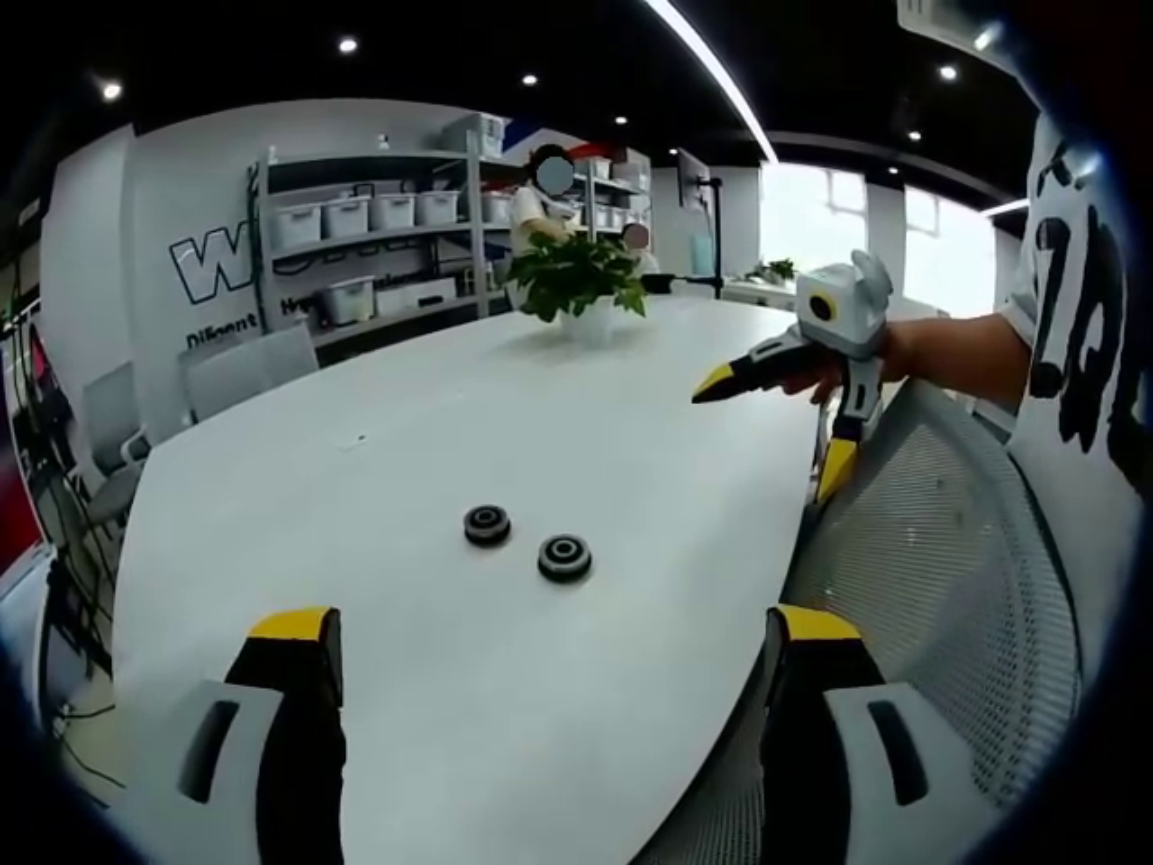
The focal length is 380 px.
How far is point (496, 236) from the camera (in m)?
3.022
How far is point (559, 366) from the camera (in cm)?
80.8
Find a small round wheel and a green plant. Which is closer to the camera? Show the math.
Small round wheel: at (487, 523), depth ~ 34.0 cm
Green plant: at (573, 271), depth ~ 86.8 cm
Depths: 34.0 < 86.8
Closer to the camera: small round wheel
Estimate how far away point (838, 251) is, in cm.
379.7
